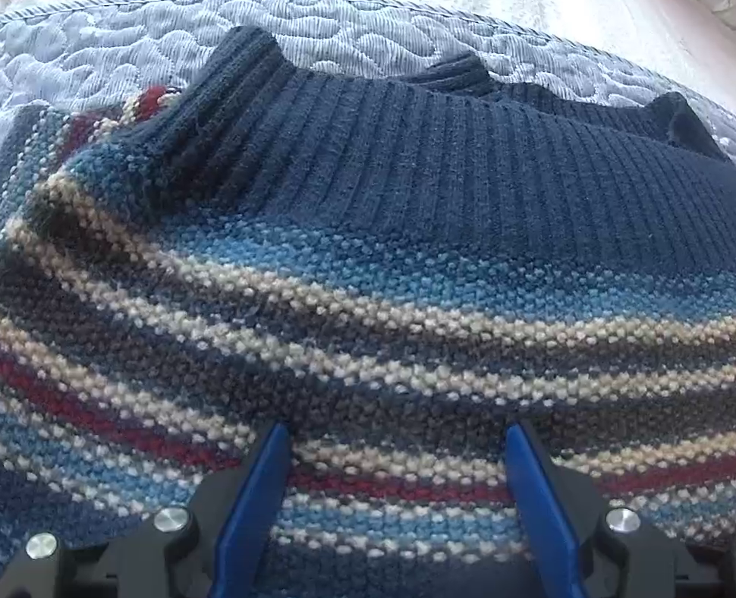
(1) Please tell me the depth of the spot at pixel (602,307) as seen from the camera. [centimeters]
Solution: 13.3 cm from the camera.
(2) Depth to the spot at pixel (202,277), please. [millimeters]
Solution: It's roughly 129 mm from the lens.
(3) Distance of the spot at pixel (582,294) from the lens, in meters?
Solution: Maybe 0.136 m.
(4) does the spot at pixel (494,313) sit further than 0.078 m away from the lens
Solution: yep
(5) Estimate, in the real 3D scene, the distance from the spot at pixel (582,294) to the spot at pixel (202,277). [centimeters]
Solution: My estimate is 11.5 cm.
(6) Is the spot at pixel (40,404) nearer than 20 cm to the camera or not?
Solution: yep
